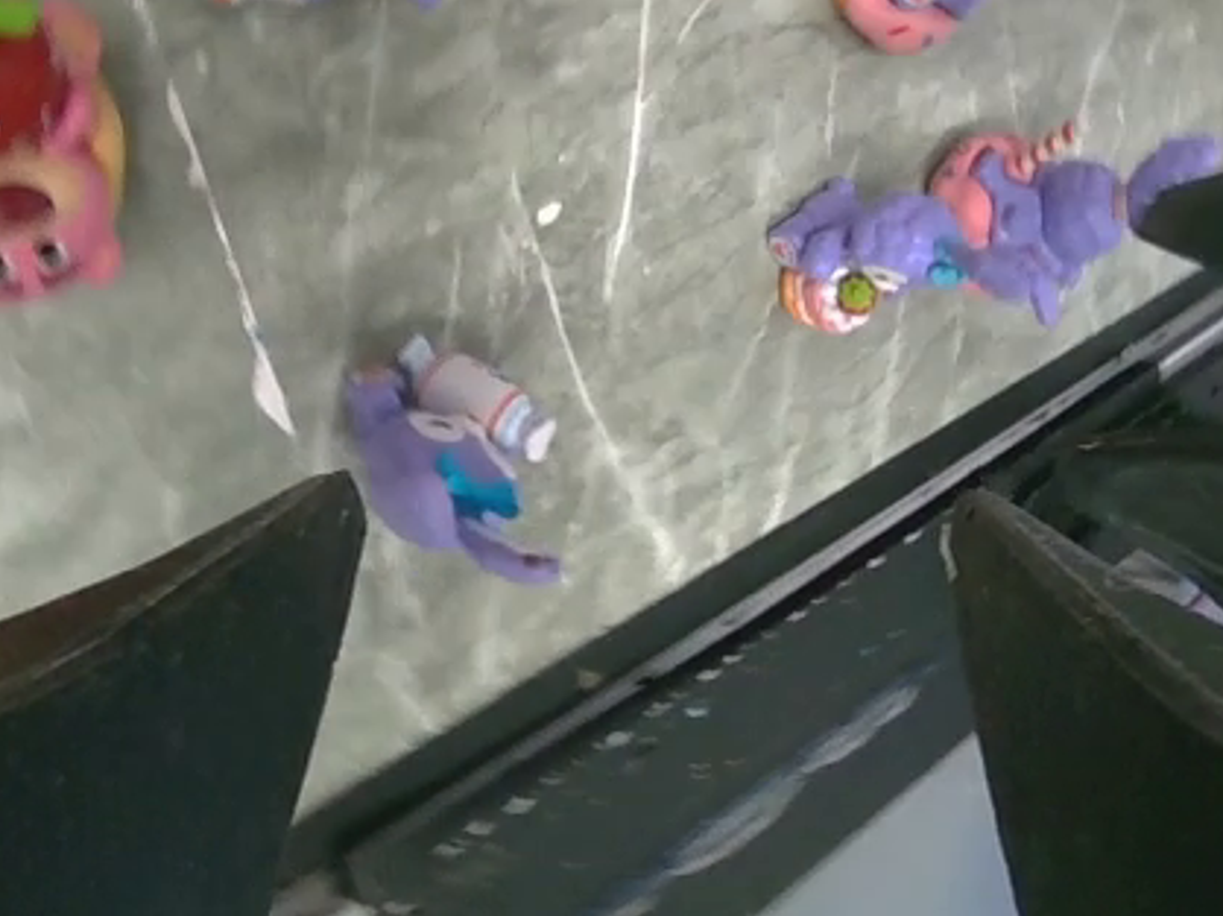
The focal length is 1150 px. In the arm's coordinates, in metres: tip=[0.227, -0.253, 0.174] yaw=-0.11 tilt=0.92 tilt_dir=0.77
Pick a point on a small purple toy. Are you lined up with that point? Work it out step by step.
Small purple toy: pixel (443, 484)
Spot straight below the gripper: (240, 322)
Gap right in the picture ≈ 0.022 m
Gap up in the picture ≈ -0.029 m
Picture right, in the arm's axes = (cos(yaw), sin(yaw)) = (cos(-0.11), sin(-0.11)) = (0.994, -0.110)
Picture up, in the arm's axes = (-sin(yaw), cos(yaw)) = (0.110, 0.994)
Move = gap right · picture right + gap up · picture up = 0.022 · (0.994, -0.110) + (-0.029) · (0.110, 0.994) = (0.019, -0.031) m
New position = tip + move = (0.227, -0.253) + (0.019, -0.031) = (0.246, -0.284) m
Distance to move = √(0.019² + (-0.031)²) = 0.036 m
Lined up (within 0.02 m)? 0.036 ≥ 0.02, so no
